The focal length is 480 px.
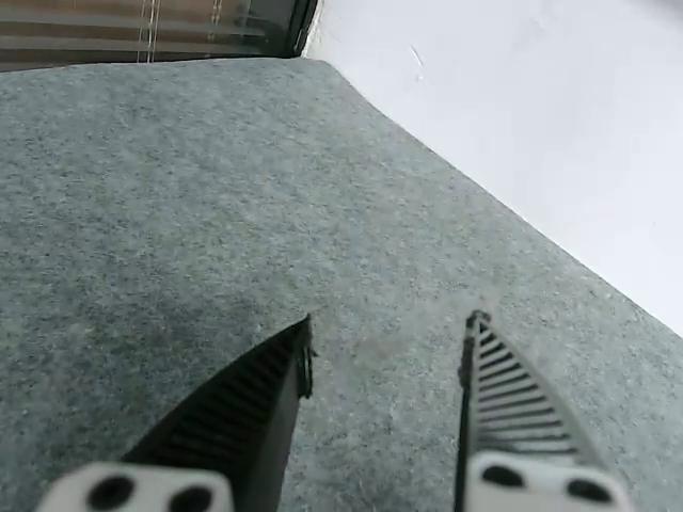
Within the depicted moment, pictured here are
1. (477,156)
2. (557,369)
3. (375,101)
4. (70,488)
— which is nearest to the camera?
(70,488)

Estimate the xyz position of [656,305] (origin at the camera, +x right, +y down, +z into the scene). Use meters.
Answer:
(0.281, 0.043, 0.430)

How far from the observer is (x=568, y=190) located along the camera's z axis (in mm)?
447

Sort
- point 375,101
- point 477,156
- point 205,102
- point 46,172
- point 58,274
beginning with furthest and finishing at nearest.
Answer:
point 375,101, point 477,156, point 205,102, point 46,172, point 58,274

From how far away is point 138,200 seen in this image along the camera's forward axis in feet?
1.05

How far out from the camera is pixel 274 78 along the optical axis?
1.681 ft

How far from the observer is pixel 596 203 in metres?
0.43

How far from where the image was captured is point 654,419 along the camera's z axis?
33.7 centimetres

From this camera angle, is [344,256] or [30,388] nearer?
[30,388]

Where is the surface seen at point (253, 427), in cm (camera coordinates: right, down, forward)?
(-1.7, 3.2, 9.2)

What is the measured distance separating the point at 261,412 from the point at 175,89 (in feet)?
1.32

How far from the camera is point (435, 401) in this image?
0.28m

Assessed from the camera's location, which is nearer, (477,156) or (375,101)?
(477,156)

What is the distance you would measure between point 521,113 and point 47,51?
43.2 centimetres

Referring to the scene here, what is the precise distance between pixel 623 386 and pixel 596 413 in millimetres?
48

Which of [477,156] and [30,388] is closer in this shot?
[30,388]

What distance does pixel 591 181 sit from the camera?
43.1 centimetres

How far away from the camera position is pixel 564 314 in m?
0.39

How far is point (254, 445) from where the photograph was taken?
8.7 cm

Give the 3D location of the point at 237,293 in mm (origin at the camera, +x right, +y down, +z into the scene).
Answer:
(-63, 22, 291)

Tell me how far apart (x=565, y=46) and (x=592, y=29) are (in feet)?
0.08

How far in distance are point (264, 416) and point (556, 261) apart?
408 mm

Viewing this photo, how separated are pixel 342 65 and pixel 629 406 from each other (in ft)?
1.47
